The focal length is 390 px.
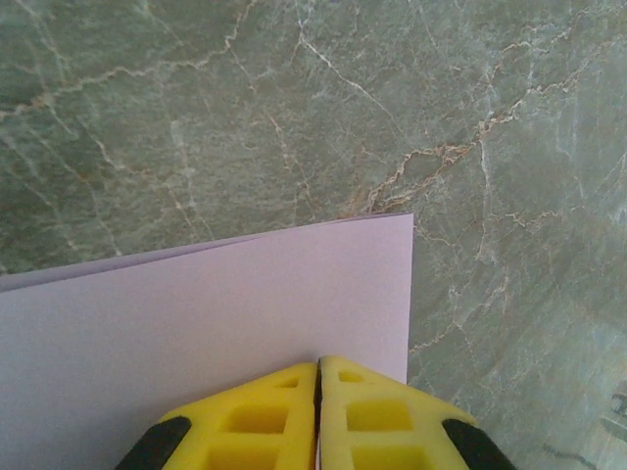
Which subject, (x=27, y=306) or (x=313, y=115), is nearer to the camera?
(x=27, y=306)

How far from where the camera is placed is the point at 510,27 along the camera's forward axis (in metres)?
0.122

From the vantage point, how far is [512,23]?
0.122m

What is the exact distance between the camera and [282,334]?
86mm

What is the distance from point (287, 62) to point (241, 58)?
0.033ft

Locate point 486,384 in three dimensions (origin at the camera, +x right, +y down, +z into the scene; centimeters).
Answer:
(7.0, 5.8, 15.0)

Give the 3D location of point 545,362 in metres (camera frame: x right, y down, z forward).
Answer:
(0.113, 0.061, 0.183)

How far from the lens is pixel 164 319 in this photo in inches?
2.75

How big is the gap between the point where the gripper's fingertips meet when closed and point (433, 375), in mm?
53

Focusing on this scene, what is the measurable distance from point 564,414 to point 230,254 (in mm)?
230

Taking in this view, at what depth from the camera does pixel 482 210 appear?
0.128m

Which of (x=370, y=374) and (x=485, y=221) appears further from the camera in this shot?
(x=485, y=221)

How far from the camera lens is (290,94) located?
78 millimetres

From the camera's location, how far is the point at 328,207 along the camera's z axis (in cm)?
8.9

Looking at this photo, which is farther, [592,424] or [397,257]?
[592,424]

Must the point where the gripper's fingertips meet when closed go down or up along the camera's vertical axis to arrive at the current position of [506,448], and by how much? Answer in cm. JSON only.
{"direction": "down", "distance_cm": 6.1}

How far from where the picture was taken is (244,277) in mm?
78

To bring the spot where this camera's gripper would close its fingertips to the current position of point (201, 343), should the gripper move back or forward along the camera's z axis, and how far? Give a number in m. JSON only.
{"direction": "back", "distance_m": 0.019}

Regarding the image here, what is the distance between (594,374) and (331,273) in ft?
0.767

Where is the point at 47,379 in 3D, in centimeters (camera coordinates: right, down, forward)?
(-4.1, 2.3, 6.0)

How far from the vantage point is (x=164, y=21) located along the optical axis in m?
0.062

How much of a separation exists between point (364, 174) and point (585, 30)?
13.3cm

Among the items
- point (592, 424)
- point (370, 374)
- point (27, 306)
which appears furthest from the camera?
point (592, 424)

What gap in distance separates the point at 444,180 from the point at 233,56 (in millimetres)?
71

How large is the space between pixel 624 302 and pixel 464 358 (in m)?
0.188

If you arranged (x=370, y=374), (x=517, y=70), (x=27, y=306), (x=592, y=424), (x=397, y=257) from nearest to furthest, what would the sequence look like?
1. (x=27, y=306)
2. (x=370, y=374)
3. (x=397, y=257)
4. (x=517, y=70)
5. (x=592, y=424)

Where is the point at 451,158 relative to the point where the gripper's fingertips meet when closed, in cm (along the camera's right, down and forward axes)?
(4.1, -5.8, 2.0)
